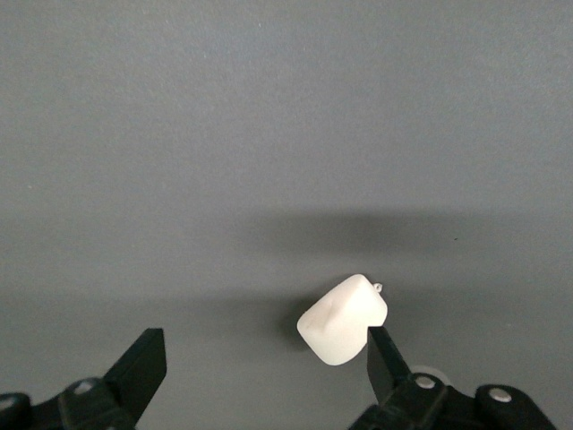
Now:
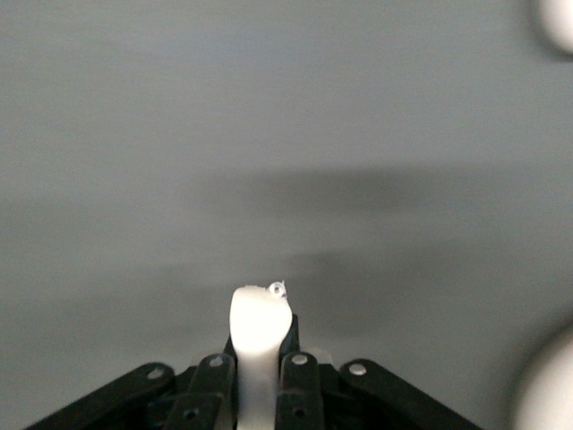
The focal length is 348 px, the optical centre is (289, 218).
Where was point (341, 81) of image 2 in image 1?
[505, 189]
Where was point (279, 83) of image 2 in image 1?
[469, 189]
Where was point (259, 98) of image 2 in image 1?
[455, 196]
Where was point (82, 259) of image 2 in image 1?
[329, 282]
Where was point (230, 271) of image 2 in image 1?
[416, 298]
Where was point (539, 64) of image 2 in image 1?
out of view
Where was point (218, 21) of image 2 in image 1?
[441, 153]
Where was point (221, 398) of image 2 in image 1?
on the gripper
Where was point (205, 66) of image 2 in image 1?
[428, 177]
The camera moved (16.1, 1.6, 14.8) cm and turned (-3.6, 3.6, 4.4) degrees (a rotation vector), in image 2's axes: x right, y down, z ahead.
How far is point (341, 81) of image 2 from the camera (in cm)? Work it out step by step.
In image 1: (505, 189)
Lens distortion: small
Corrected for the turn = (505, 189) rotated by (3.6, -3.6, -4.4) degrees = (474, 153)
Shift in x = 474 - 341 = 133 px
Pixels from centre = 474 - 289 = 185 px
Depth = (focal length * move right - pixels from centre * move ahead) / shift = (348 * 16.1 - 185 * 14.8) / 133 = (5602.8 - 2738) / 133 = 2864.8 / 133 = 21.5 cm
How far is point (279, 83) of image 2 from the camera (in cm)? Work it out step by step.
In image 1: (469, 189)
Lens distortion: small
Corrected for the turn = (469, 189) rotated by (3.6, -3.6, -4.4) degrees = (440, 155)
Shift in x = 440 - 279 = 161 px
Pixels from centre = 440 - 289 = 151 px
Depth = (focal length * move right - pixels from centre * move ahead) / shift = (348 * 16.1 - 151 * 14.8) / 161 = (5602.8 - 2234.8) / 161 = 3368 / 161 = 20.9 cm
